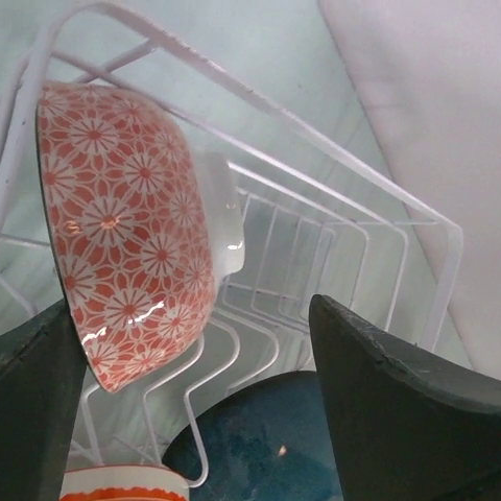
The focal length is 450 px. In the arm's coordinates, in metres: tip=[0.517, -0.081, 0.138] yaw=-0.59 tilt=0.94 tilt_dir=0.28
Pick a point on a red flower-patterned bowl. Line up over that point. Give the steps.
Red flower-patterned bowl: pixel (125, 208)
Spot straight below the gripper: (202, 305)
Error right in the image ≈ -0.026 m
Error up in the image ≈ 0.034 m
Image right, in the arm's axes = (cos(yaw), sin(yaw)) = (cos(-0.59), sin(-0.59)) = (0.831, -0.556)
Image up, in the arm's axes = (-sin(yaw), cos(yaw)) = (0.556, 0.831)
Move = error right × image right + error up × image up = -0.026 × (0.831, -0.556) + 0.034 × (0.556, 0.831) = (-0.003, 0.043) m
Goal = tip + move = (0.517, -0.081) + (-0.003, 0.043) = (0.514, -0.038) m
Distance to move = √((-0.003)² + 0.043²) = 0.043 m
Lined up before the move (within 0.02 m)? 0.043 ≥ 0.02, so no
